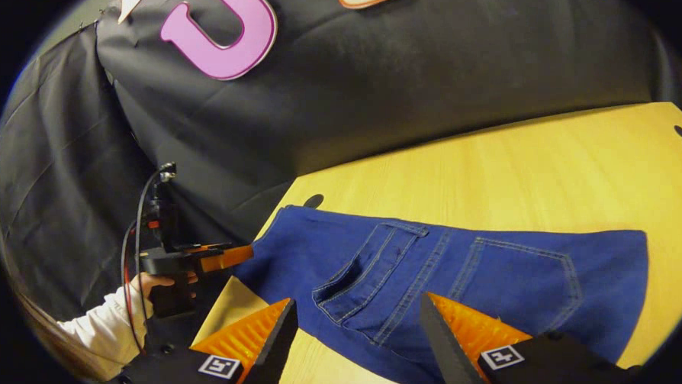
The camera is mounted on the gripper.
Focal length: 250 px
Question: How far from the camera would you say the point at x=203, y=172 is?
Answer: The point at x=203, y=172 sits about 0.733 m away.

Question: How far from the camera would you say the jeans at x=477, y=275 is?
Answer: The jeans at x=477, y=275 sits about 0.215 m away.

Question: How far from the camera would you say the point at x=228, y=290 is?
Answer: The point at x=228, y=290 sits about 0.445 m away.

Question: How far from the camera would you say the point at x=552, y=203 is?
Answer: The point at x=552, y=203 sits about 0.225 m away.

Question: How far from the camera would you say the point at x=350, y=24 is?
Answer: The point at x=350, y=24 sits about 0.331 m away.

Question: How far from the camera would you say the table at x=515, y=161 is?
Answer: The table at x=515, y=161 sits about 0.318 m away.

